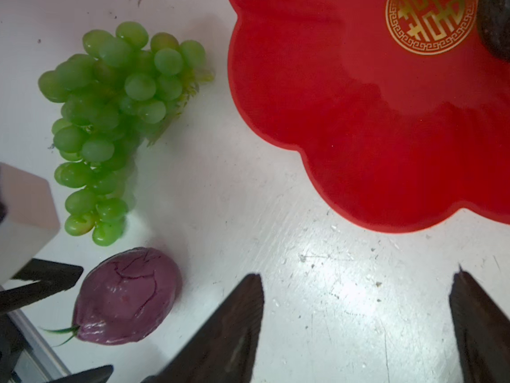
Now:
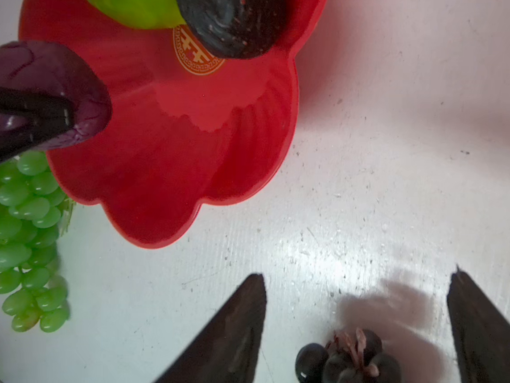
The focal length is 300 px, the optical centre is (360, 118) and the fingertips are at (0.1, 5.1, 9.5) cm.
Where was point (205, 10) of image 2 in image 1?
out of view
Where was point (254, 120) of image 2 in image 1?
[473, 124]
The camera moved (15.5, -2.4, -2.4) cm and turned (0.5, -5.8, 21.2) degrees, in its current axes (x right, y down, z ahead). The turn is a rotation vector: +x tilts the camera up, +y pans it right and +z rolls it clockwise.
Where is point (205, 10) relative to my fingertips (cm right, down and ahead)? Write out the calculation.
Same point in image 1: out of view, so can't triangulate
Estimated depth ≈ 15.3 cm
Right of the camera ≈ -7.9 cm
Down from the camera ≈ -5.1 cm
From the fingertips = (right, down, depth) - fingertips = (-7.9, -5.1, 15.3) - (0.1, 5.1, 9.5) = (-8.0, -10.2, 5.8) cm
Between the fingers? no
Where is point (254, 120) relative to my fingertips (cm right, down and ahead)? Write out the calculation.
Same point in image 1: (473, 124)
Lens distortion: small
Corrected for the turn = (473, 124) rotated by (-0.5, 5.8, -21.2) degrees = (503, 78)
Shift in x = 503 - 254 = 249 px
Pixels from centre = 503 - 360 = 143 px
Depth = (focal length × move right - pixels from centre × move ahead) / shift = (300 × 15.5 - 143 × (-2.4)) / 249 = (4650 - (-343.2)) / 249 = 4993.2 / 249 = 20.1 cm
Right of the camera = (x - centre x) × depth / focal length = (254 - 360) × 20.1 / 300 = -7.1 cm
Down from the camera = (y - centre y) × depth / focal length = (120 - 118) × 20.1 / 300 = 0.1 cm
From the fingertips = (right, down, depth) - fingertips = (-7.1, 0.1, 20.1) - (0.1, 5.1, 9.5) = (-7.2, -5.0, 10.6) cm
Between the fingers? no
